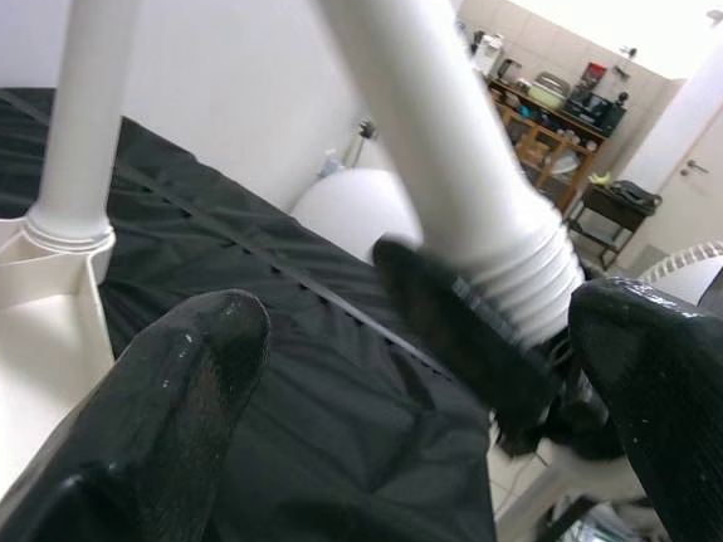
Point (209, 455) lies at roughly 7.3 centimetres from the camera.
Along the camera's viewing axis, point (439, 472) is 32.5 centimetres out.
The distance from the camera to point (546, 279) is 15.2 centimetres.
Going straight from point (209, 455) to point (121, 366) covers 1.8 centimetres.
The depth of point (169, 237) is 43.5 centimetres.
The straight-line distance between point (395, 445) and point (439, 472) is 3.2 centimetres.
